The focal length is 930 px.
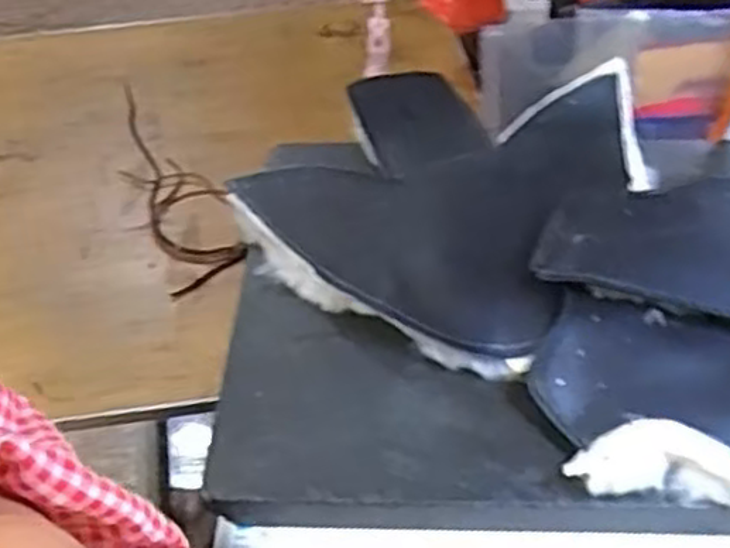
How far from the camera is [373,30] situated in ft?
2.599

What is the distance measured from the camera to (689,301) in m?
0.456

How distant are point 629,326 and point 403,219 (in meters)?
0.141

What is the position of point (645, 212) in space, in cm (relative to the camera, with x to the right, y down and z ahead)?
(14.7, -3.2, 49.4)

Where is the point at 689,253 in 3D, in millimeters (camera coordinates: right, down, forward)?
(163, -10, 473)

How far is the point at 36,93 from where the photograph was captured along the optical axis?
43.58 inches

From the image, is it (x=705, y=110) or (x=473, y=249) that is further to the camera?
(x=705, y=110)

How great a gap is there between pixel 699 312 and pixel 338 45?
77.9cm

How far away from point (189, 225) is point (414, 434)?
1.738 feet

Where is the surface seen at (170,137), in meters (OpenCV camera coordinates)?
(-0.214, -0.150, 1.023)

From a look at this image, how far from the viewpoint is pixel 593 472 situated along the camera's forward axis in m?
0.412

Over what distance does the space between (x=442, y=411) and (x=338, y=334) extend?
76mm

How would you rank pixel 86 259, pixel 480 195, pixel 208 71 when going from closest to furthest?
pixel 480 195, pixel 86 259, pixel 208 71

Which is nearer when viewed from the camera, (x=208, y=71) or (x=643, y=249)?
(x=643, y=249)

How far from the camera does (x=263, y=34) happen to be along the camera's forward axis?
1.156m

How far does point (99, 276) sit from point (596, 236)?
54.8cm

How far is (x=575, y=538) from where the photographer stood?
441 millimetres

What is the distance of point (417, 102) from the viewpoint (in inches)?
24.07

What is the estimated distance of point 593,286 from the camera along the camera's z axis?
0.470 meters

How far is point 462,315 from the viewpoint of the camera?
0.481 m

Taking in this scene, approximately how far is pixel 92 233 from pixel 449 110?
0.455 meters

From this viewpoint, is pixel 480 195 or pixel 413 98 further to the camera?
pixel 413 98

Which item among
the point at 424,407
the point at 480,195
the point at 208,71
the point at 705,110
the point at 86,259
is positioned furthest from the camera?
the point at 208,71
